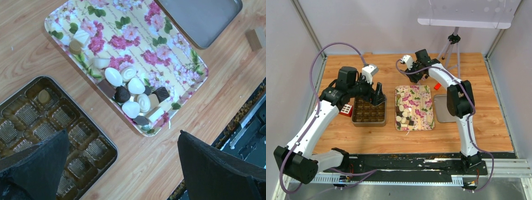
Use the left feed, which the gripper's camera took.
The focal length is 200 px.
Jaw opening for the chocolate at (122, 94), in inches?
About 1.2 inches across.
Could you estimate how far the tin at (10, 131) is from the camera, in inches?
12.8 inches from the camera.
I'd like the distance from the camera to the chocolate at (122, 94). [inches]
The camera is 14.6 inches from the chocolate at (122, 94).
